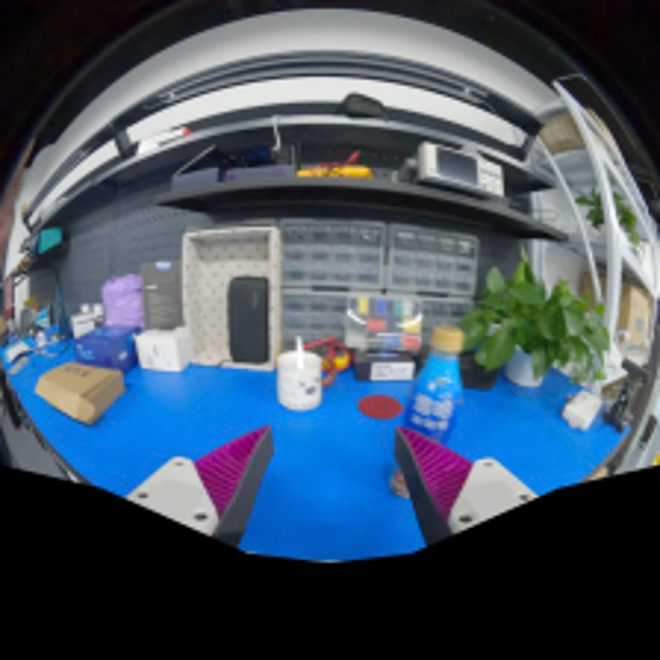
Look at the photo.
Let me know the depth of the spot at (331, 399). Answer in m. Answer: The depth is 0.514m.
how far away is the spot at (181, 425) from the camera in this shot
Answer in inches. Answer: Looks like 15.0in.
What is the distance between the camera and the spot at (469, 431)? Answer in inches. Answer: 15.7in, roughly.
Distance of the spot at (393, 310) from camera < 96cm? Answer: Yes.
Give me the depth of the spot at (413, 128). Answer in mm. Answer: Around 508mm.
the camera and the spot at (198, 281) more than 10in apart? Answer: Yes.
